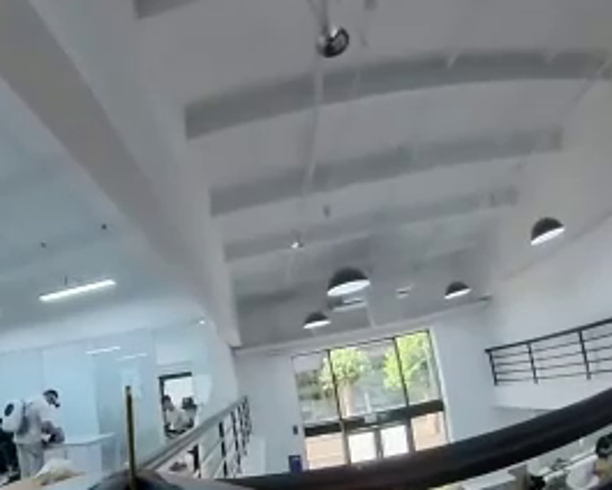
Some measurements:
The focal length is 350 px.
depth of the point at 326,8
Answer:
202.3 cm
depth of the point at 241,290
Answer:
665.7 cm
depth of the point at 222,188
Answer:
466.1 cm
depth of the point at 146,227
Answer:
185.3 cm
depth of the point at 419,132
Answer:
478.0 cm
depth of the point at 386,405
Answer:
653.9 cm
